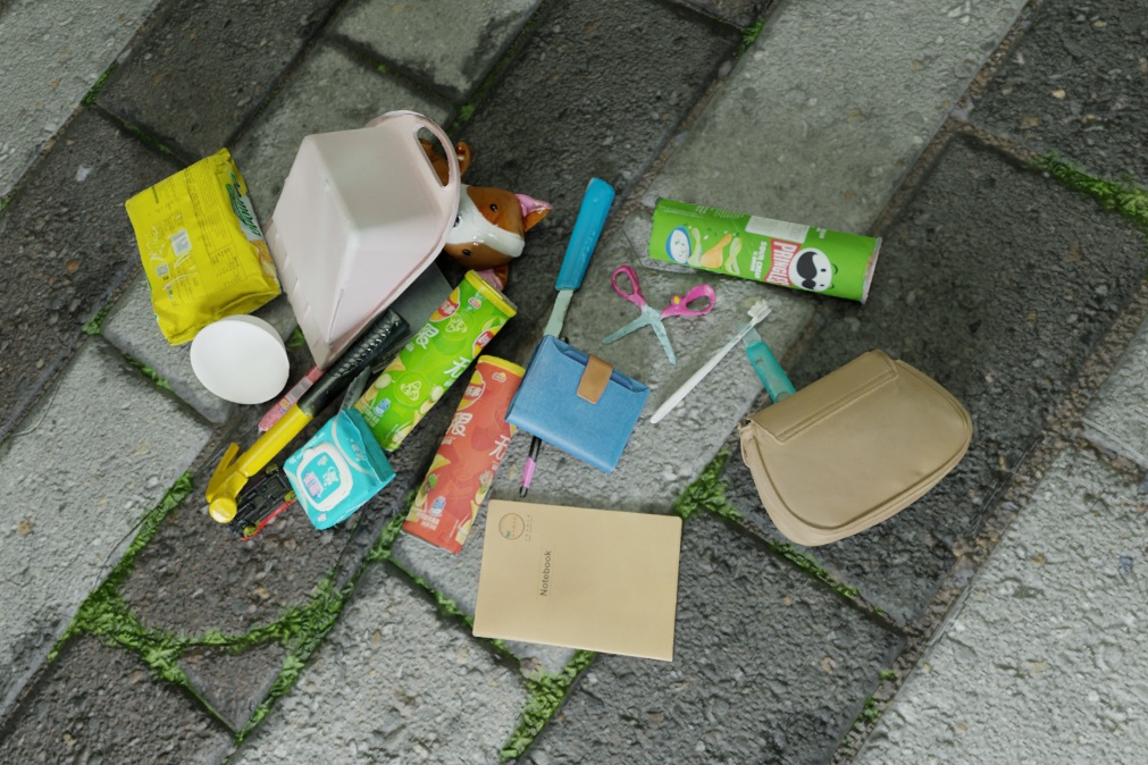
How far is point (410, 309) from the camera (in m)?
1.209
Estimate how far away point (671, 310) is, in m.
1.151
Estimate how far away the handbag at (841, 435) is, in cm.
101.8
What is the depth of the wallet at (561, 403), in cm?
111.2
